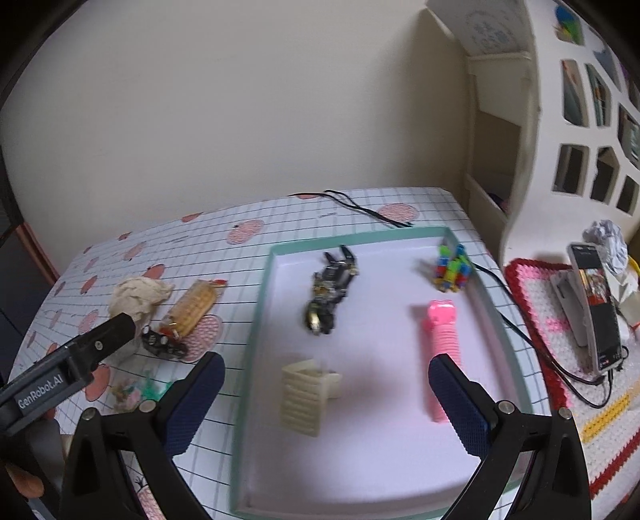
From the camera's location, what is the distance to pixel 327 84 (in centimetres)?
36.0

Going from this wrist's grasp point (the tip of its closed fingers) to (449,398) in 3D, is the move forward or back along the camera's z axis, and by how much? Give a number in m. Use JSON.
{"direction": "back", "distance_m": 0.049}

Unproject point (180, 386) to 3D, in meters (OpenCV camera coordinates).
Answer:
(-0.052, 0.038, 0.072)

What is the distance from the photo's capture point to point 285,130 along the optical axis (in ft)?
1.429

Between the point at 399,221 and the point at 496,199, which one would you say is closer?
the point at 399,221

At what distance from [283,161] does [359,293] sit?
37.6cm

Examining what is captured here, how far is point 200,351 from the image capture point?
0.242 m

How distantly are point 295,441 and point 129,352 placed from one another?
0.247 meters

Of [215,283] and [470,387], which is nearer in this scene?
[470,387]

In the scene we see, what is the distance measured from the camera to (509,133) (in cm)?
34.9

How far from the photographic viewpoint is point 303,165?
0.491 metres

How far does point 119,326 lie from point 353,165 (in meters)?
0.501

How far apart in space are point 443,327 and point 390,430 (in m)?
0.095

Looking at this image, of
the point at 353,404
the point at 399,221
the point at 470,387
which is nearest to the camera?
the point at 470,387

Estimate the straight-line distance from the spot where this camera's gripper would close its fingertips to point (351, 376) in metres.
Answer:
0.087

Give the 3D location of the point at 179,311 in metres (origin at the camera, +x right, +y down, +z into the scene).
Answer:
(-0.171, 0.035, 0.252)

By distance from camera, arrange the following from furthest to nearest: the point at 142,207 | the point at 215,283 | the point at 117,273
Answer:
the point at 142,207 → the point at 117,273 → the point at 215,283

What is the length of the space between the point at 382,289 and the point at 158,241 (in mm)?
488

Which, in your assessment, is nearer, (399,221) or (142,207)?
(399,221)

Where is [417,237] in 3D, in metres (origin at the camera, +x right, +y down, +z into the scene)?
(0.116, -0.056, 0.291)

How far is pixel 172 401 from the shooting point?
2.50 inches

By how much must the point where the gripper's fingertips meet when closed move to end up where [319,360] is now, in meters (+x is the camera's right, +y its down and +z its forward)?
(-0.006, 0.034, 0.087)

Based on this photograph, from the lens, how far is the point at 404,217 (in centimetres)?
36.3

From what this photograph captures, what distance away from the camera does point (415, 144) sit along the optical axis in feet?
1.417

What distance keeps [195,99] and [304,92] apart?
0.802ft

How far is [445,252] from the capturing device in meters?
0.228

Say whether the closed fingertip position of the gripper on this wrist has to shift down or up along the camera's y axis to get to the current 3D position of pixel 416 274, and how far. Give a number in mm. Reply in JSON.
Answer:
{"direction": "up", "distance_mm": 45}
